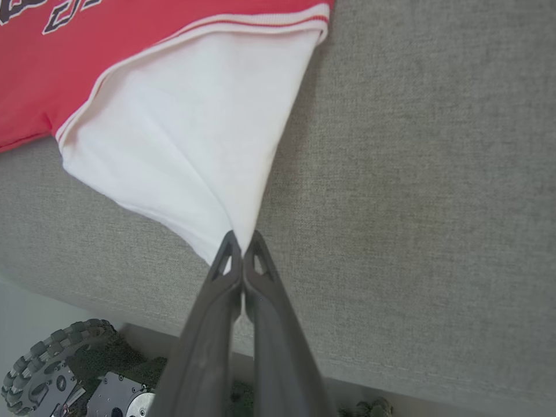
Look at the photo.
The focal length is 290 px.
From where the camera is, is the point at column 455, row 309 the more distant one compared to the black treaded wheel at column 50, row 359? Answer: No.
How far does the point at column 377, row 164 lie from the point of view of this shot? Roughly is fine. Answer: 12 cm.
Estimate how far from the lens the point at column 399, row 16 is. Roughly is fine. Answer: 12 cm.
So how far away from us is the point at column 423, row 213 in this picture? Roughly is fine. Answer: 12 cm.
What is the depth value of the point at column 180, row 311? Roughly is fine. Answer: 17 cm.
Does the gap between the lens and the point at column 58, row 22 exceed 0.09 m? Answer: Yes.
